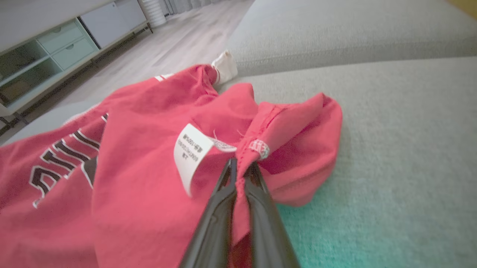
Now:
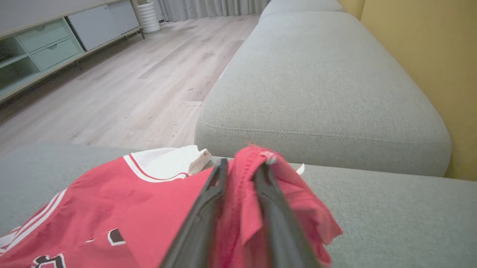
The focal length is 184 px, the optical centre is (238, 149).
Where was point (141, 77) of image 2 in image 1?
[154, 64]
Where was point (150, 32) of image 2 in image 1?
[157, 26]
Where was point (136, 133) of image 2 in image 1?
hidden
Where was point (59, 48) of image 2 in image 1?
[76, 47]
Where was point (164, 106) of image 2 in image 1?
hidden
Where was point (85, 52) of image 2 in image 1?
[99, 49]
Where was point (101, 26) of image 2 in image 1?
[111, 23]
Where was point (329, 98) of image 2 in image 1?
[351, 15]
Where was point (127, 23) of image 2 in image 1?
[135, 19]
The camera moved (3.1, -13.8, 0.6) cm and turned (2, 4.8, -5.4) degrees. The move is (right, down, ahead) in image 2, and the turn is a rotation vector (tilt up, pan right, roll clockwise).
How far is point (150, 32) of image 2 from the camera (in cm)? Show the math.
Match in image 1: (157, 26)
Lens distortion: small
Without the rotation = (157, 26) rotated by (-2, -4.8, 5.4) degrees = (152, 23)
Shift in y = 23 - 32 = -9 px, too small to triangulate
Depth by eye ≈ 263.3 cm
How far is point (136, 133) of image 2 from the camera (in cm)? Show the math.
Match in image 1: hidden, so can't triangulate
Depth by eye ≈ 99.1 cm
